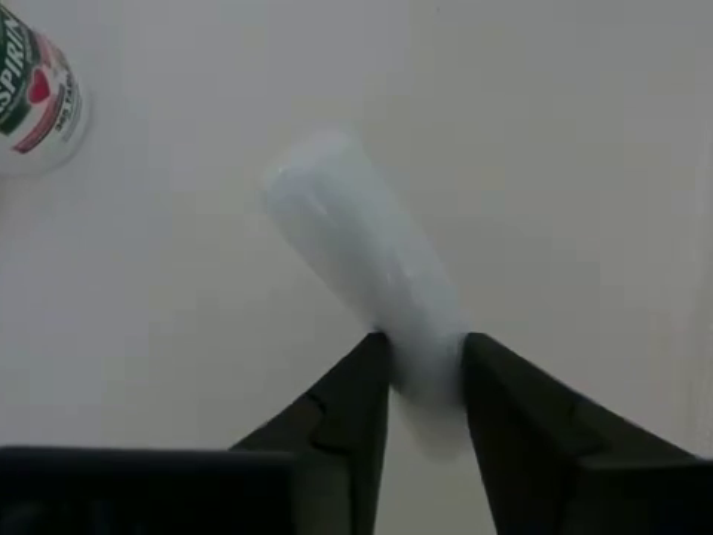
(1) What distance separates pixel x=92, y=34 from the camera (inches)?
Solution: 6.8
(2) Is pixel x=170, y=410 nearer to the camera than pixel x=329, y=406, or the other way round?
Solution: pixel x=329, y=406
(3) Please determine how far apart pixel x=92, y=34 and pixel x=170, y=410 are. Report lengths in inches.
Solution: 5.4
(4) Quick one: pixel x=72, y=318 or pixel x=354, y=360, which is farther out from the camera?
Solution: pixel x=72, y=318
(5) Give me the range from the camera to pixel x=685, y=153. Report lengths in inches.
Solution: 7.6
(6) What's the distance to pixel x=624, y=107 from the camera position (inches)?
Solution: 7.5
